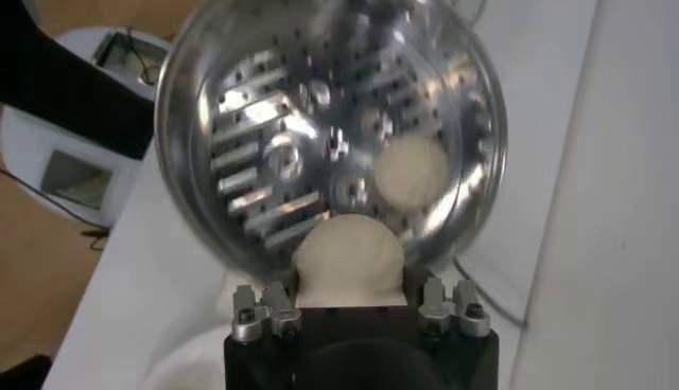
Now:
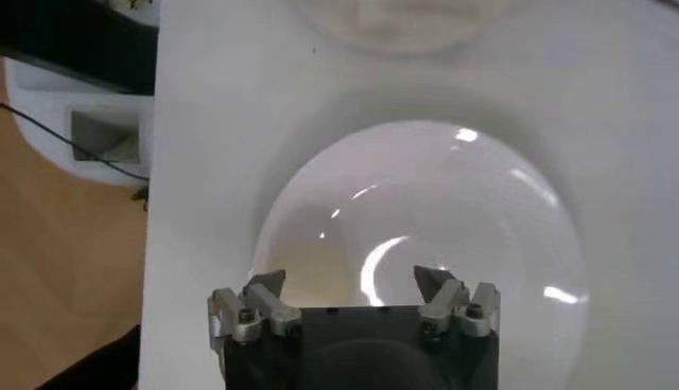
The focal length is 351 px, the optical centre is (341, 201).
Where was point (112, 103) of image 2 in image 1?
[95, 153]
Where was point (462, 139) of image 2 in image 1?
hidden
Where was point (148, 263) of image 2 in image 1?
[52, 370]
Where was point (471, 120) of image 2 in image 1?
hidden
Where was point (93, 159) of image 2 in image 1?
[59, 194]
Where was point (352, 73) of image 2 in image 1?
hidden
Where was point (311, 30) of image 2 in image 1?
hidden
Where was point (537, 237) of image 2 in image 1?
out of view
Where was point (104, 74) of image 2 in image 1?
[95, 136]
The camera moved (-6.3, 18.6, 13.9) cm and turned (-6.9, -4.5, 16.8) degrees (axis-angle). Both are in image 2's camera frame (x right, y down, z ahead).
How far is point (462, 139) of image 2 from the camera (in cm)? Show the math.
In image 1: hidden, so can't triangulate
Depth ≈ 33.2 cm
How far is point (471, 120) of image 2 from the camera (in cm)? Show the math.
In image 1: hidden, so can't triangulate
Depth ≈ 35.6 cm
